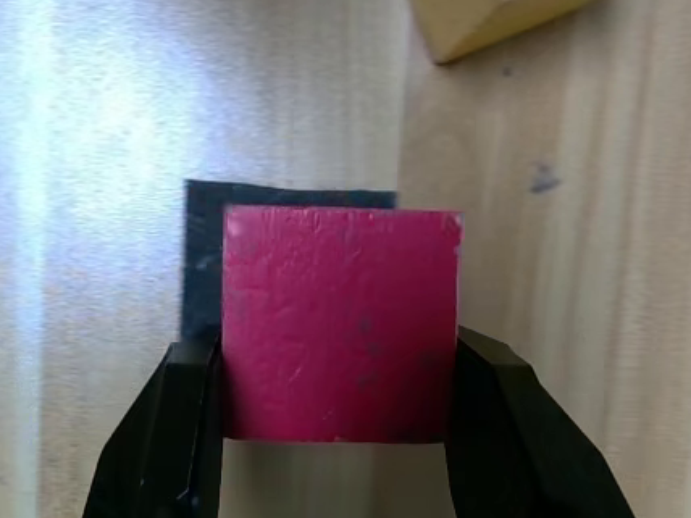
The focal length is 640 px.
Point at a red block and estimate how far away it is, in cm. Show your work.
Position in the image: (341, 326)
Opposite edges: (221, 323), (455, 328)
Apparent span = sqrt((455 - 221)^2 + (328 - 323)^2) = 234 px
Real span ≈ 4.1 cm
Distance = focal length * real span / apparent span = 640 * 4.1 / 234 = 11.2 cm
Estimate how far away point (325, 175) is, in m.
0.143
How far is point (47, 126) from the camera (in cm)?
14.1
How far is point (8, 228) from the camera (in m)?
0.142
